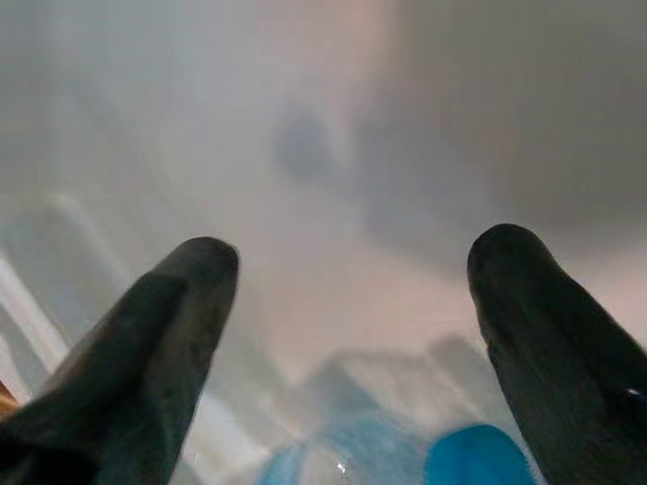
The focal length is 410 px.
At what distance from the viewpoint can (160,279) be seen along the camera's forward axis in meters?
0.07

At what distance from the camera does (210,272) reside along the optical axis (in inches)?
3.35

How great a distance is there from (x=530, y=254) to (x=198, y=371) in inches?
2.75

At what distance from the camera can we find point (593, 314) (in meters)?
0.06

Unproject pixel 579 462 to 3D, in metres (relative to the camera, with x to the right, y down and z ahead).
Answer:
(0.039, 0.034, 0.063)

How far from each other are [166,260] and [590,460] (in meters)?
0.08

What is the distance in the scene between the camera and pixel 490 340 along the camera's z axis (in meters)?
0.09

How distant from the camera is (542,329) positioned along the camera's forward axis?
0.07 metres

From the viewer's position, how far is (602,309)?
0.07 metres

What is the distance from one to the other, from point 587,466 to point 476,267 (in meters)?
0.04

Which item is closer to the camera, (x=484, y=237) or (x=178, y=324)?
(x=178, y=324)

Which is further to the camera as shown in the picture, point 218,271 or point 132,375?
point 218,271

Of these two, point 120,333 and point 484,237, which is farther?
point 484,237

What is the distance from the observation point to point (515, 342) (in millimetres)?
77

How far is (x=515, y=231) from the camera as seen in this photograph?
89mm

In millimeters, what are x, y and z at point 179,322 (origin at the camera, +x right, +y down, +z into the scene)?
(-24, 14, 69)

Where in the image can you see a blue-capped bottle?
(475, 461)

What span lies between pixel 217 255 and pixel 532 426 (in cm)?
7.1
